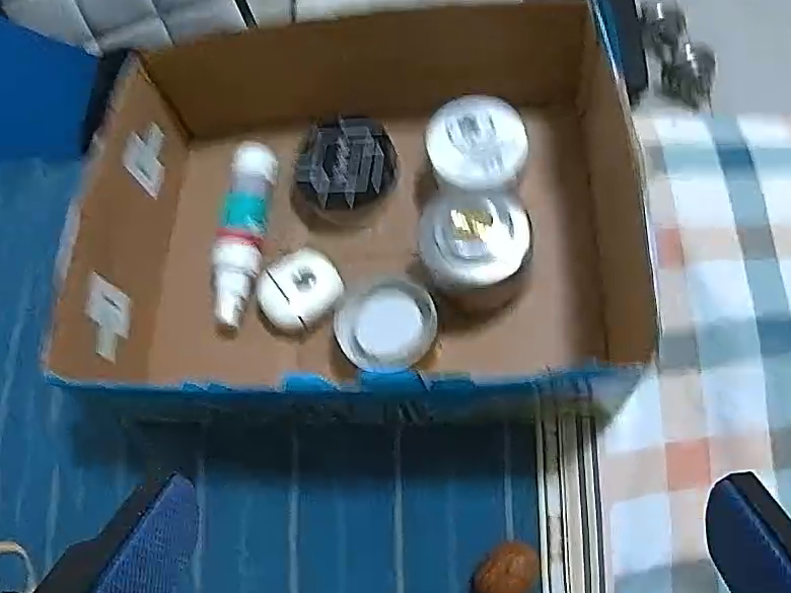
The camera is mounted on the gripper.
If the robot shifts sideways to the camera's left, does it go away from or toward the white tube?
Toward.
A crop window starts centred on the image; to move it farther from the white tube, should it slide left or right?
Right.
